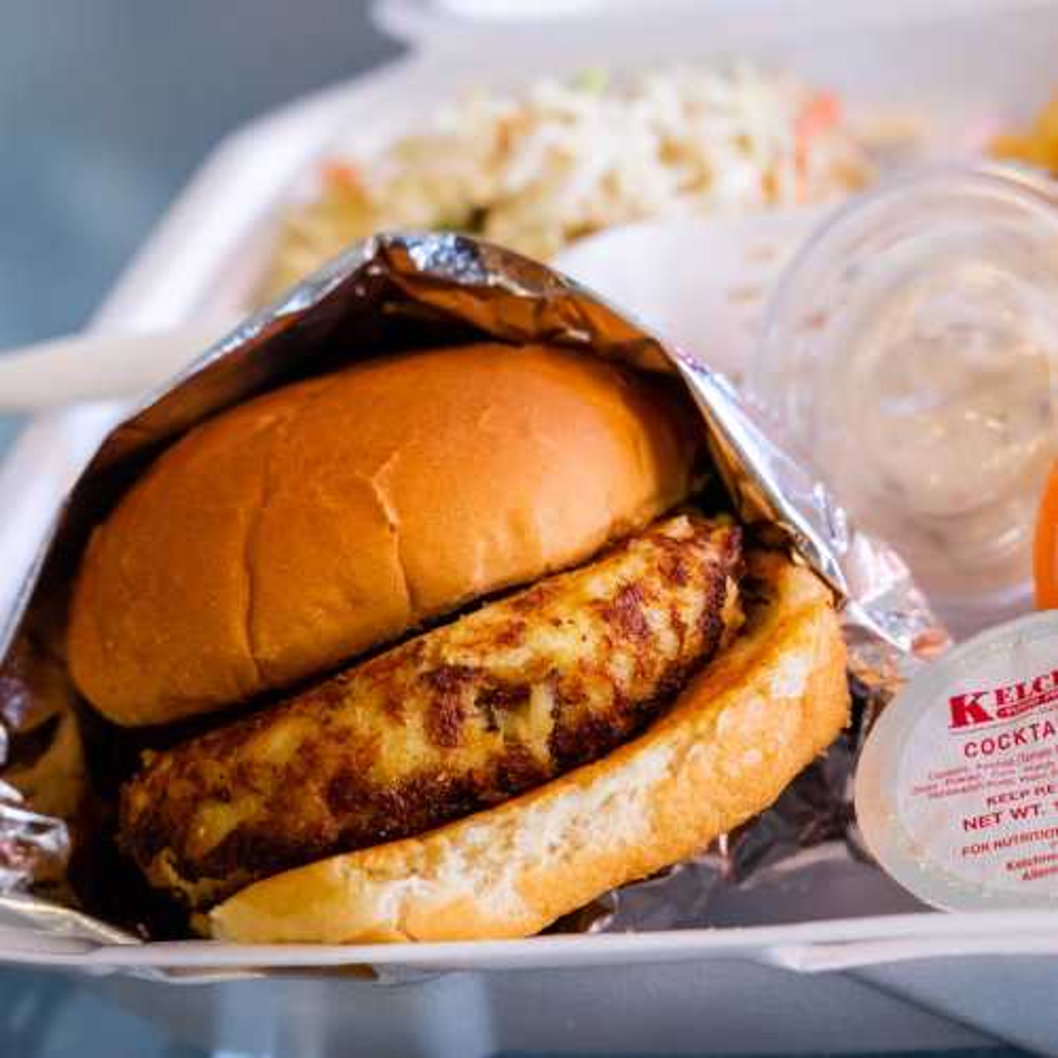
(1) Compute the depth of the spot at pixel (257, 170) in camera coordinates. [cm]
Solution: 59.7 centimeters
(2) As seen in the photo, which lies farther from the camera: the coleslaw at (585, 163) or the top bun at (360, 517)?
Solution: the coleslaw
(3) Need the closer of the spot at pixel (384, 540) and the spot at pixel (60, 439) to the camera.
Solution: the spot at pixel (384, 540)
